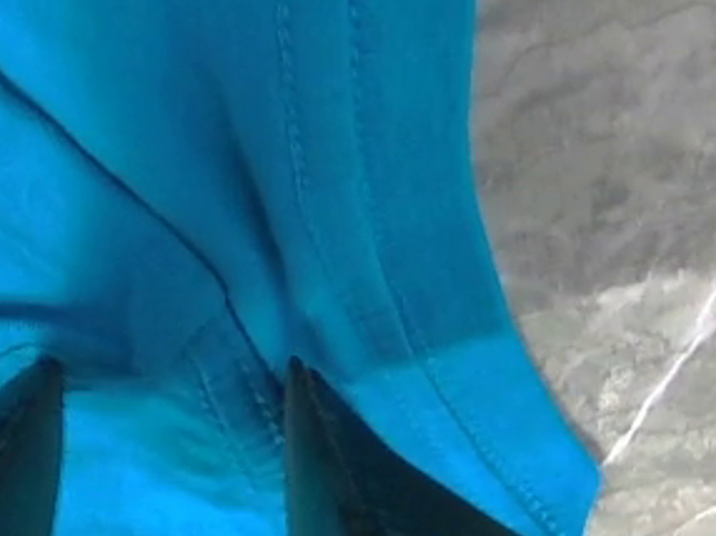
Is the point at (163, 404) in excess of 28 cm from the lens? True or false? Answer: false
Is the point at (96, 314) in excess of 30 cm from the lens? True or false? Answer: false
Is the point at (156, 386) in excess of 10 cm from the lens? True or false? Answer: true
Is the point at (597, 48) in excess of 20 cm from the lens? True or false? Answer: false
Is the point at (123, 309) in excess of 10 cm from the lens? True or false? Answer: true
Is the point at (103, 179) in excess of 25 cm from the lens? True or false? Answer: false
